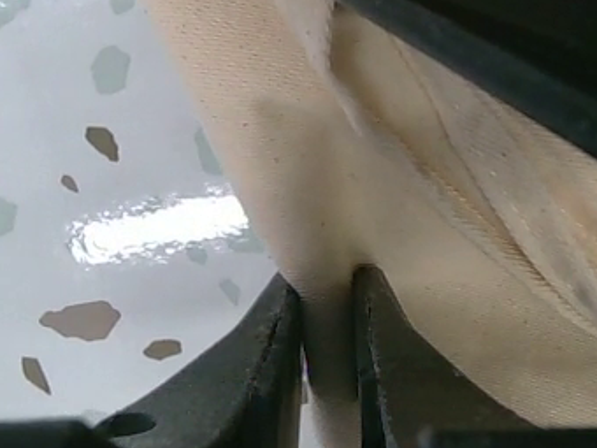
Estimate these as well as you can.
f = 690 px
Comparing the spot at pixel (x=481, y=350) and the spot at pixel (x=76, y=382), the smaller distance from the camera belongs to the spot at pixel (x=481, y=350).
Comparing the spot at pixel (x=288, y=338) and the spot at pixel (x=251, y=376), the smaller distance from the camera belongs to the spot at pixel (x=251, y=376).
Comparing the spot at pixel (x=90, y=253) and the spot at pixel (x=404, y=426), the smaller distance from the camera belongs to the spot at pixel (x=404, y=426).
